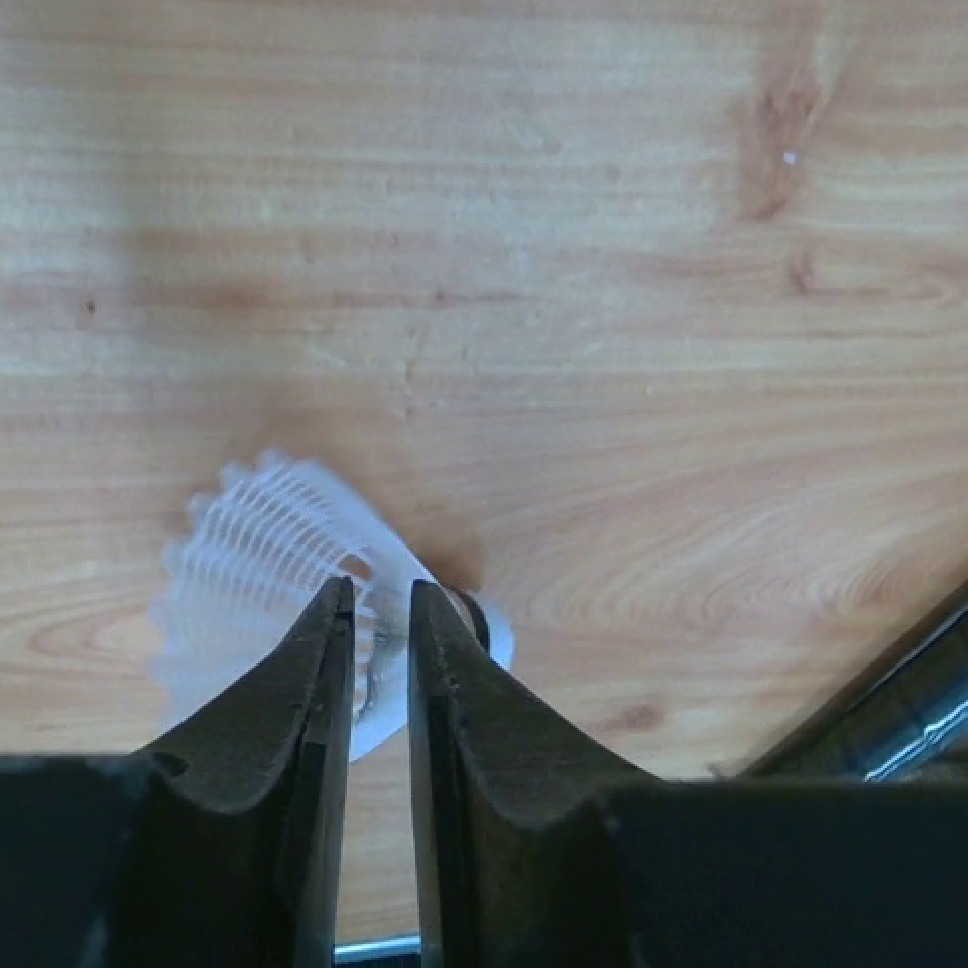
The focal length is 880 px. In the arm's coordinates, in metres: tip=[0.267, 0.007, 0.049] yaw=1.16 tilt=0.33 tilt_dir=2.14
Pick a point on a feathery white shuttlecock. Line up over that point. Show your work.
Feathery white shuttlecock: at (287, 533)
Spot straight below the gripper: (343, 458)
Gap right in the picture ≈ -0.013 m
Gap up in the picture ≈ -0.016 m
Picture right, in the arm's axes = (cos(yaw), sin(yaw)) = (cos(1.16), sin(1.16)) = (0.399, 0.917)
Picture up, in the arm's axes = (-sin(yaw), cos(yaw)) = (-0.917, 0.399)
Move = gap right × picture right + gap up × picture up = -0.013 × (0.399, 0.917) + (-0.016) × (-0.917, 0.399) = (0.009, -0.018) m
Target = tip + move = (0.267, 0.007) + (0.009, -0.018) = (0.276, -0.011) m
Distance to move = √(0.009² + (-0.018)²) = 0.02012 m
Already lined up (within 0.02 m)? 0.02012 ≥ 0.02, so no
